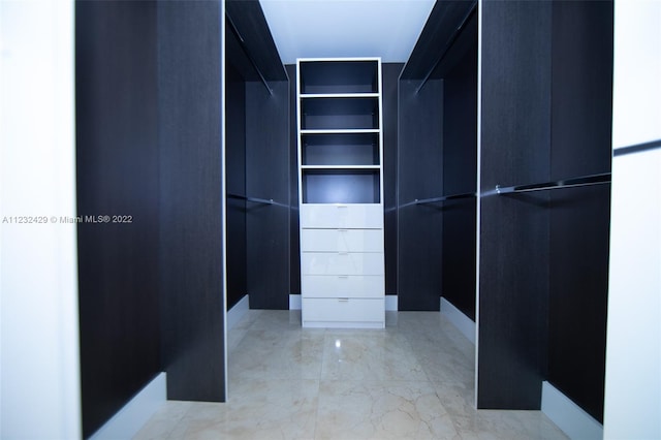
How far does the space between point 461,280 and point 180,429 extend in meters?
1.98

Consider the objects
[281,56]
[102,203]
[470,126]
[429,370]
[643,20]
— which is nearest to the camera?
[643,20]

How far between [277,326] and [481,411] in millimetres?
1460

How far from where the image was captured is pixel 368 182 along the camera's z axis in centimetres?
259

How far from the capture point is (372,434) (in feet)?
3.69

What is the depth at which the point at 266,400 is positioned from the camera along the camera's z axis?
1335 millimetres

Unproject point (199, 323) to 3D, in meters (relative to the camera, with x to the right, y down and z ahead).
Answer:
(-0.60, 0.47, 1.31)

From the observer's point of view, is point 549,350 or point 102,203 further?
point 549,350

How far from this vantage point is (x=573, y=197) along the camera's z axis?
1148 millimetres

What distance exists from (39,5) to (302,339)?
6.44ft

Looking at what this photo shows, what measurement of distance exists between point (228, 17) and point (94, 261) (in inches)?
57.7

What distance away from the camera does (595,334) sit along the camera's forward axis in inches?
41.1

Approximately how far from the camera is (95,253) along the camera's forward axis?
985 millimetres

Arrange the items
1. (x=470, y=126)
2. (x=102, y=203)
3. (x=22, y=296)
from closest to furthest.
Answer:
(x=22, y=296), (x=102, y=203), (x=470, y=126)

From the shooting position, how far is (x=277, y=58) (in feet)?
7.24

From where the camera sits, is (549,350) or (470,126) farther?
(470,126)

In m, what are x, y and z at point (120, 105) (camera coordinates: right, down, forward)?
(-0.81, -0.44, 1.10)

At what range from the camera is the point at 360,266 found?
7.22 ft

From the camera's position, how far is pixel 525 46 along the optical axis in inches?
49.3

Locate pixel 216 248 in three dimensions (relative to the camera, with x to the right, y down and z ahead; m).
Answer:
(-0.52, 0.13, 1.30)

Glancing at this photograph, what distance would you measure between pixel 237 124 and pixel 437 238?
2032 millimetres

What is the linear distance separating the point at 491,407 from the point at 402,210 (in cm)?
164

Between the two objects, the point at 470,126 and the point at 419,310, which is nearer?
the point at 470,126
